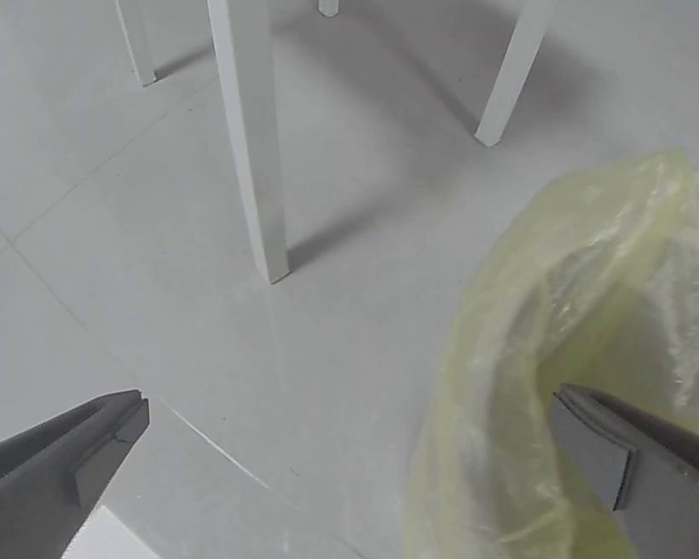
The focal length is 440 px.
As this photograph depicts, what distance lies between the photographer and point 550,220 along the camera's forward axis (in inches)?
7.48

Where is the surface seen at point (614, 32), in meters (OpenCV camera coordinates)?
(0.559, -0.482, 0.736)

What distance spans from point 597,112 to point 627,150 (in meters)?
0.08

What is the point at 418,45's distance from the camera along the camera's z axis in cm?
64.4

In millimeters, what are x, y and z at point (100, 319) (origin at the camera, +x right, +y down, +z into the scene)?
(-247, 48, 411)

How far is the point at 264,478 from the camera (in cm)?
36.7

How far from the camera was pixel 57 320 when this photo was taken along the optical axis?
40.4 cm

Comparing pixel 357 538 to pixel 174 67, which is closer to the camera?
pixel 357 538

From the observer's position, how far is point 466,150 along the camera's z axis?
54.7 centimetres

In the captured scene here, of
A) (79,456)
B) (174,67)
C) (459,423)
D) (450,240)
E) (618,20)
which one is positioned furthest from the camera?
(618,20)

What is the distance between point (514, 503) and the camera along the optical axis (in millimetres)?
148

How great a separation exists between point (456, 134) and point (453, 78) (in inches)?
4.72

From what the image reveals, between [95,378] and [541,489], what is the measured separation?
38.6 cm

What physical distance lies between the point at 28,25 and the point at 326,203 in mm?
698

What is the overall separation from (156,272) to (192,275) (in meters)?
0.04

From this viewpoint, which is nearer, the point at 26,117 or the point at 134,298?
the point at 134,298

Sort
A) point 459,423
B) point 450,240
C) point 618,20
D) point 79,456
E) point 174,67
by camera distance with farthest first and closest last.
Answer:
point 618,20 > point 174,67 > point 450,240 > point 459,423 > point 79,456

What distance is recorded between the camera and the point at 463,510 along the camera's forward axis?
147mm

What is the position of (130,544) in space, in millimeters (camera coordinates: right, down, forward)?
(-176, 229, 330)

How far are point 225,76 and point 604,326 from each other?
0.26m

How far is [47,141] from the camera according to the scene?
0.50m

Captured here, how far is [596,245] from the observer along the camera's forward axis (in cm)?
19.8

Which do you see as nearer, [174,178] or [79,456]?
[79,456]
